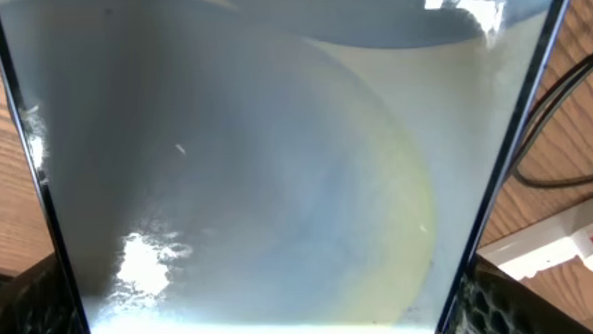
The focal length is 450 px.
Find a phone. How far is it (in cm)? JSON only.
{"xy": [272, 25], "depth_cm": 6.0}
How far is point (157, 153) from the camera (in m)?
0.069
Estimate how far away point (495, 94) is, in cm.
6.6
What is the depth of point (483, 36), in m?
0.061
